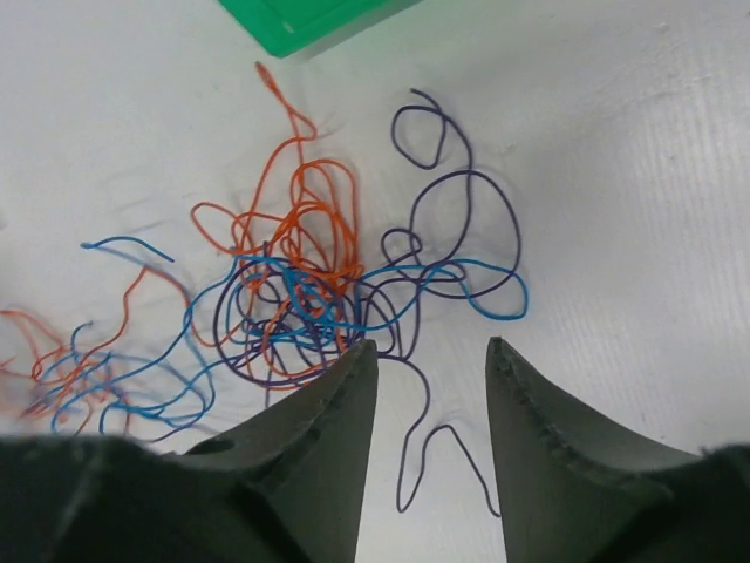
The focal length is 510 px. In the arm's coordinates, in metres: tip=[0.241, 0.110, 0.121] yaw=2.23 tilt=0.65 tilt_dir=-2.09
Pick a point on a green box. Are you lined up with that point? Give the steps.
Green box: pixel (287, 24)
Where the gripper would land, going straight down: (494, 263)
Error right in the picture ≈ -0.081 m
Error up in the picture ≈ 0.104 m
Picture right, in the arm's axes = (cos(yaw), sin(yaw)) = (cos(2.23), sin(2.23)) = (-0.612, 0.790)
Picture up, in the arm's axes = (-sin(yaw), cos(yaw)) = (-0.790, -0.612)
Move = error right × picture right + error up × picture up = -0.081 × (-0.612, 0.790) + 0.104 × (-0.790, -0.612) = (-0.033, -0.128) m
New position = tip + move = (0.241, 0.110) + (-0.033, -0.128) = (0.208, -0.018) m
Distance to move = √((-0.033)² + (-0.128)²) = 0.132 m
Lined up (within 0.02 m)? 0.132 ≥ 0.02, so no
